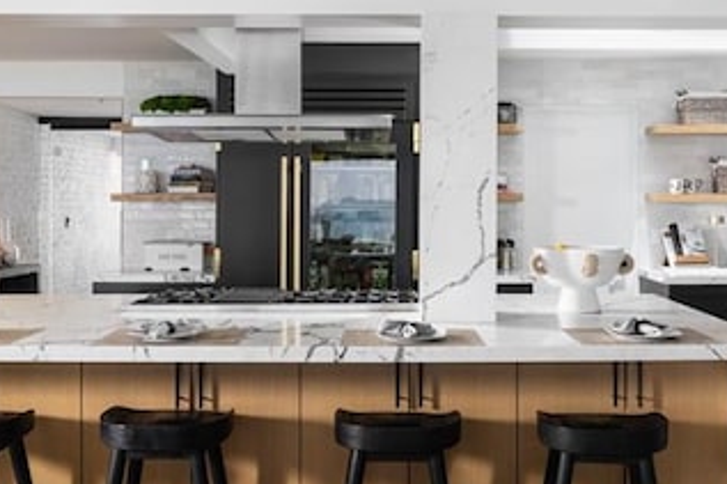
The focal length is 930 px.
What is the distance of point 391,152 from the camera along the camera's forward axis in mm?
5899

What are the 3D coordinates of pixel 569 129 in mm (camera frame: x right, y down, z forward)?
(1395, -759, 6155)

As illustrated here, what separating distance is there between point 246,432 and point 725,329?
5.87ft

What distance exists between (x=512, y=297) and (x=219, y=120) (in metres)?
1.61

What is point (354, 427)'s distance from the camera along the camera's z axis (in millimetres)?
2903

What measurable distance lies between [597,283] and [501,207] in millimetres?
2693

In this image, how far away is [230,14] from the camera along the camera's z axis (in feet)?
12.3

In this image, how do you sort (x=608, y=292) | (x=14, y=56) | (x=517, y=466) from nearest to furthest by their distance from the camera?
(x=517, y=466) → (x=608, y=292) → (x=14, y=56)

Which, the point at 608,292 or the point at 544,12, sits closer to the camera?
the point at 544,12

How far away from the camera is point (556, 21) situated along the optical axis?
149 inches

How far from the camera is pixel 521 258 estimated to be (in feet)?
20.3

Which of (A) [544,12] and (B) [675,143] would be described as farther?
(B) [675,143]

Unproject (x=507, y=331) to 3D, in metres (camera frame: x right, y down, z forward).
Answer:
(0.53, 0.33, 3.40)

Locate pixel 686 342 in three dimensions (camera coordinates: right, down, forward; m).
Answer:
(1.09, 0.34, 3.09)

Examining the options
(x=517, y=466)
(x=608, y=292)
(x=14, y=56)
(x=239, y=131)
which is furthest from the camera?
(x=14, y=56)

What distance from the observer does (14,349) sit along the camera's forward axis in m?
3.10

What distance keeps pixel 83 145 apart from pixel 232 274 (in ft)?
16.6

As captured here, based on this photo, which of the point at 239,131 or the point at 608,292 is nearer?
the point at 239,131

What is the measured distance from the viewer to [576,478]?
3337mm

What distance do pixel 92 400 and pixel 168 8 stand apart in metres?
1.55

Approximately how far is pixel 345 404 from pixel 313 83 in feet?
9.87

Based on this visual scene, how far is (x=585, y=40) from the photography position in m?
5.77

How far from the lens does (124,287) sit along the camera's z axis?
249 inches
